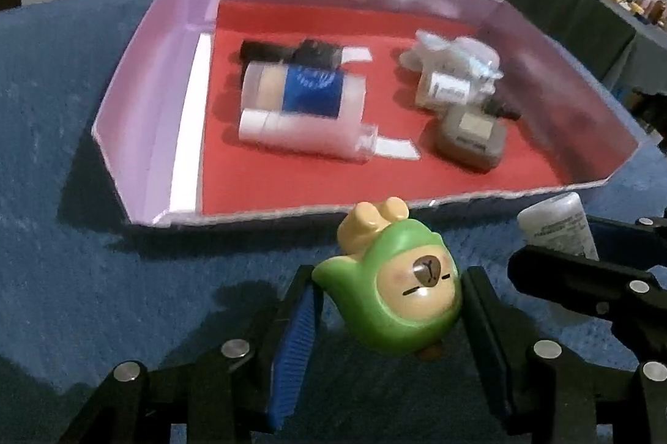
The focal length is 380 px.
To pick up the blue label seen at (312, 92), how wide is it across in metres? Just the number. 0.034
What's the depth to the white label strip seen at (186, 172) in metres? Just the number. 0.187
